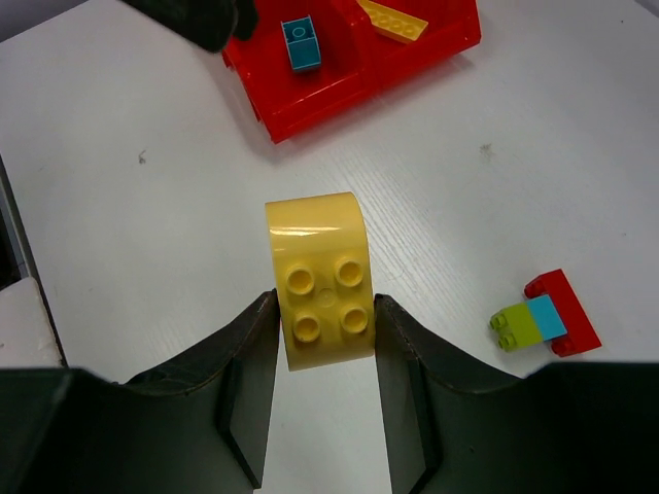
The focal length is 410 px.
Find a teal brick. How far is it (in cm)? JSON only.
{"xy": [301, 44], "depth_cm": 41.1}
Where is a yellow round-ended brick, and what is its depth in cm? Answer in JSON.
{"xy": [318, 258], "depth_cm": 13.1}
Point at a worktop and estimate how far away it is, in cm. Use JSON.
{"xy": [134, 226], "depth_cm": 40.2}
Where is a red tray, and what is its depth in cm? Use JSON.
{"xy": [309, 108], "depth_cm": 38.9}
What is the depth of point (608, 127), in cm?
39.2
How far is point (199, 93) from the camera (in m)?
0.458
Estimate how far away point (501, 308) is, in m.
0.339
